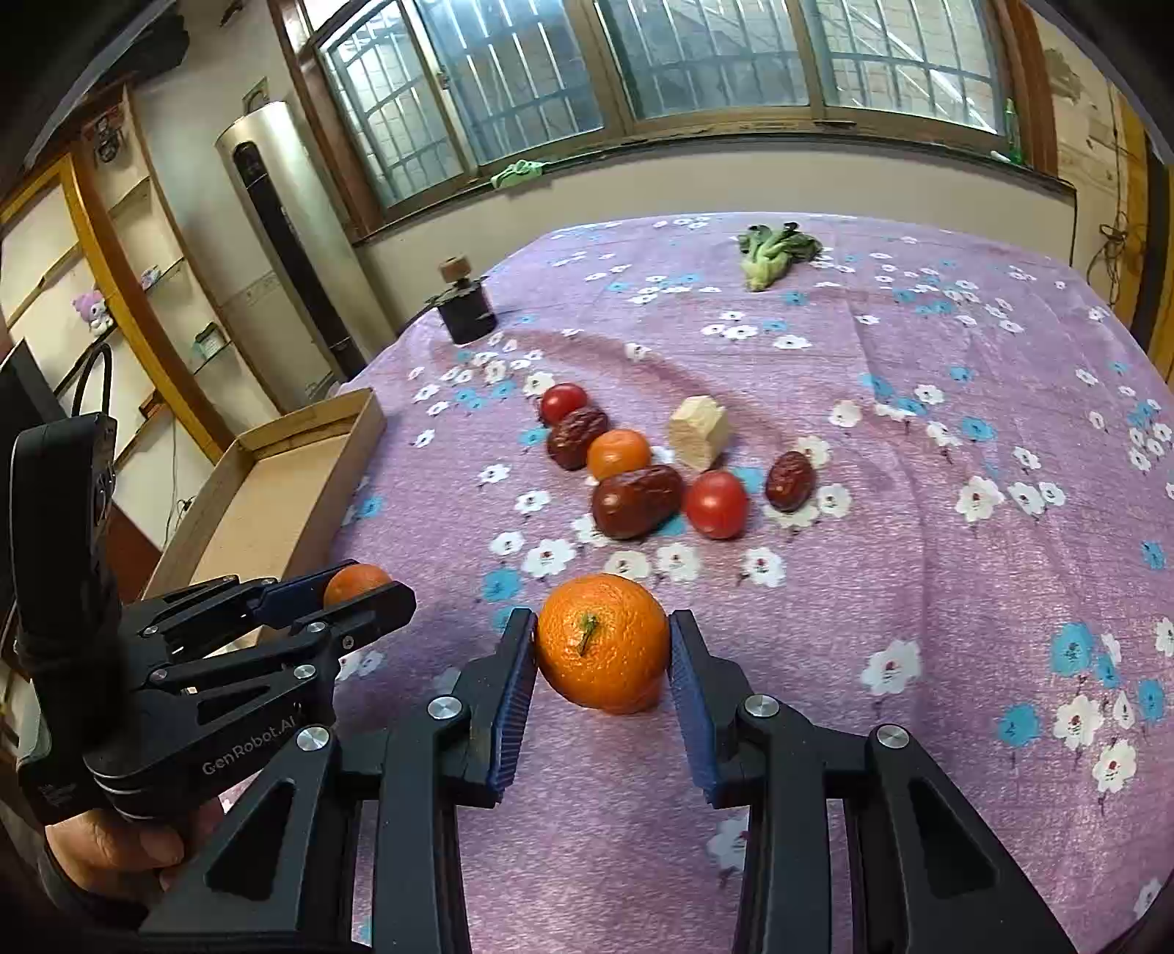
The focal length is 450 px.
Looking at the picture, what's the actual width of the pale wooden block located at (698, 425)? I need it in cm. 3.1
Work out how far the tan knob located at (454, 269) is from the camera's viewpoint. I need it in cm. 41.5
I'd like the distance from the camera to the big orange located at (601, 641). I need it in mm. 105
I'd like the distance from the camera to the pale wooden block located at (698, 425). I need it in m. 0.220
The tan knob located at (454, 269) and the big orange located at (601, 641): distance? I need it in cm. 44.7
